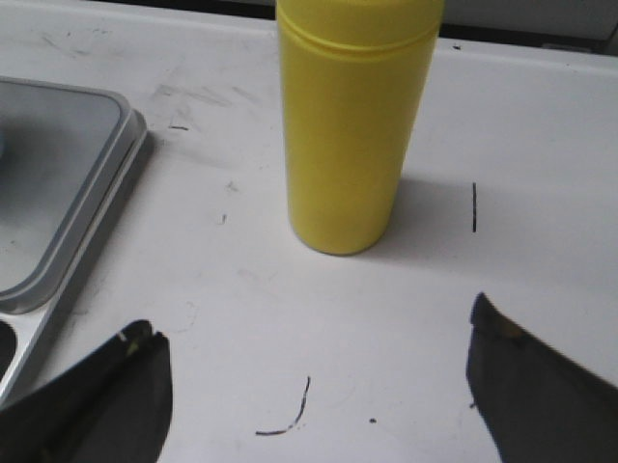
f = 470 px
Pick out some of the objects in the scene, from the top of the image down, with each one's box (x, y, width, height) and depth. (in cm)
yellow cylindrical can: [277, 0, 166, 255], 17.0 cm
gray metal tray: [0, 78, 147, 322], 27.9 cm

